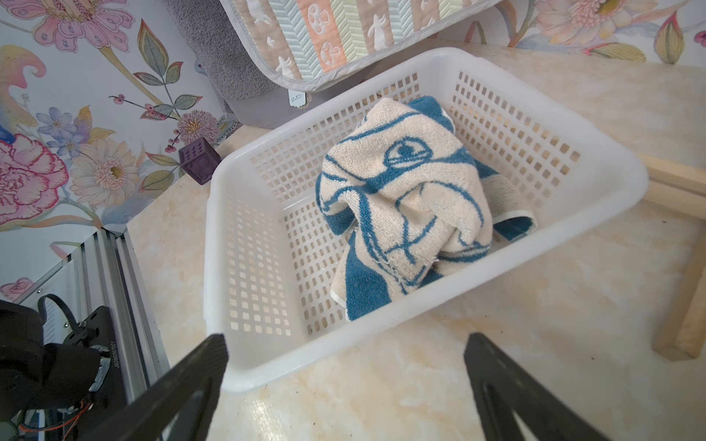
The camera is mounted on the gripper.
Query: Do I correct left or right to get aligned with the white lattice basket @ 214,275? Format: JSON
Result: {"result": "left"}
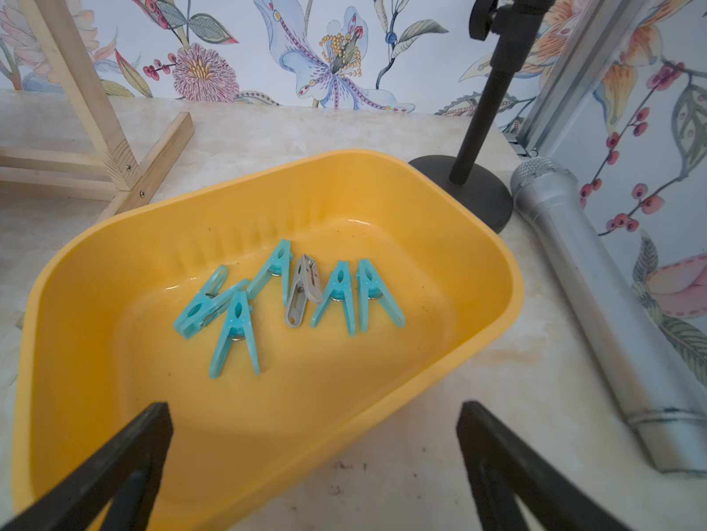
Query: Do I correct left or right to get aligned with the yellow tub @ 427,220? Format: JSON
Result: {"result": "right"}
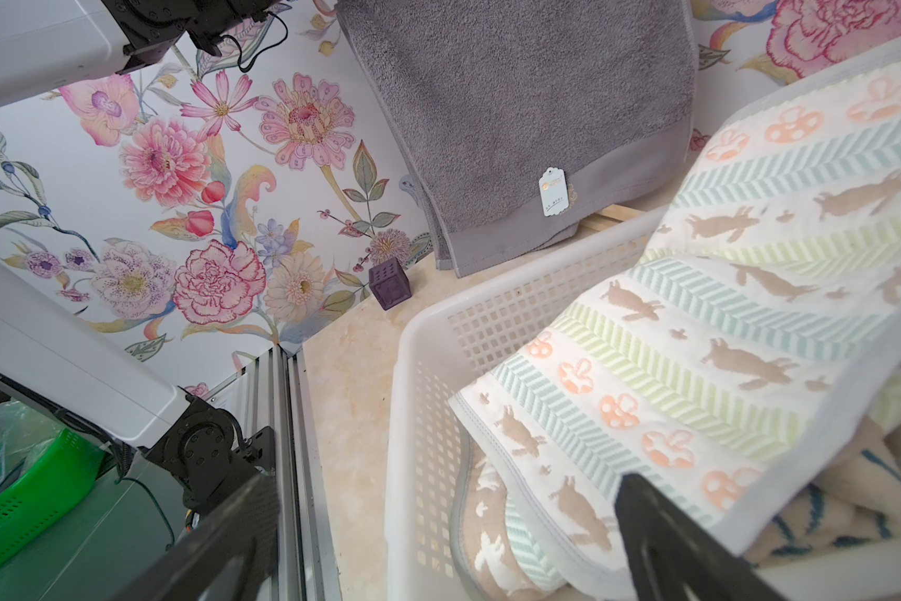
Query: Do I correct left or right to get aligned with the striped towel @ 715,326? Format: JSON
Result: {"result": "right"}
